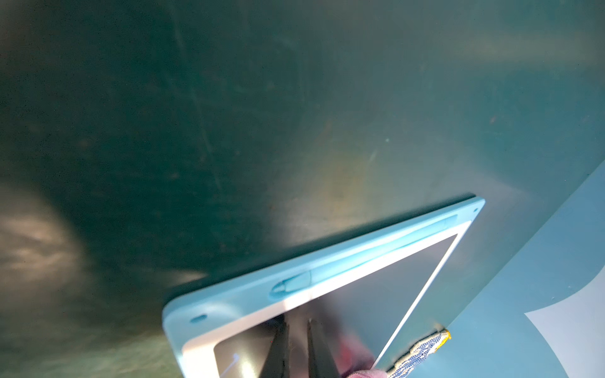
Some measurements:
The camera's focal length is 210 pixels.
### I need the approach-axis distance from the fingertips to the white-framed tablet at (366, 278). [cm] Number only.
2.0

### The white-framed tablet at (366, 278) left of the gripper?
no

